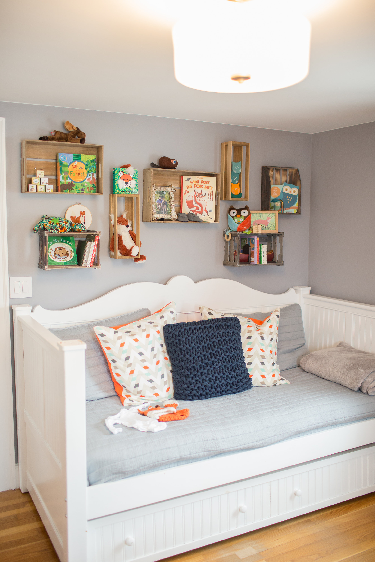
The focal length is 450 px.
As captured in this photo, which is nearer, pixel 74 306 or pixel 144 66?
pixel 144 66

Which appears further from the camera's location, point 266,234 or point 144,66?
point 266,234

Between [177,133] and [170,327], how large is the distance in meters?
1.25

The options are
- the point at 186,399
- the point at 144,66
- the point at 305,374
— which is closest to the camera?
the point at 144,66

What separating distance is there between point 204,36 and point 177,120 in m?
1.83

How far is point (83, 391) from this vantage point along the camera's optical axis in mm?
1682

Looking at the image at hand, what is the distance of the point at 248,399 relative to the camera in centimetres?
242

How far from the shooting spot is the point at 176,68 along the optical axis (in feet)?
3.88

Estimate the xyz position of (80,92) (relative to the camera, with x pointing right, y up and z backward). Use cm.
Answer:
(-53, 94, -226)

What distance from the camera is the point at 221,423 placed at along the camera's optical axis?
2117 mm

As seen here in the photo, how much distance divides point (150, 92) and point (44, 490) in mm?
1986

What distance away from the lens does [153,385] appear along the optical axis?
2.38 m

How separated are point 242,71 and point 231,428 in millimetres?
1550

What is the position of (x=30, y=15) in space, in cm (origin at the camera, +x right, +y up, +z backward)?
(-49, 84, -142)

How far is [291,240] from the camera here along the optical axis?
3.39 meters

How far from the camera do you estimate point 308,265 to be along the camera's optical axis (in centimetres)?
349

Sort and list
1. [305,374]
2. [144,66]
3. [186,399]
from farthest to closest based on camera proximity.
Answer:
[305,374] → [186,399] → [144,66]

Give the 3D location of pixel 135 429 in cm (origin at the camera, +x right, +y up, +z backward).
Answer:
(-23, -67, -203)

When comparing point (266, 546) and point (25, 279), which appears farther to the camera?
point (25, 279)

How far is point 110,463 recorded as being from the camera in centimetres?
182

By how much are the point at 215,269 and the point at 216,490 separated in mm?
1479

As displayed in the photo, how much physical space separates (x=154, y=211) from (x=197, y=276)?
547 millimetres

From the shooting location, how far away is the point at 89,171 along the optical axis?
8.51 feet
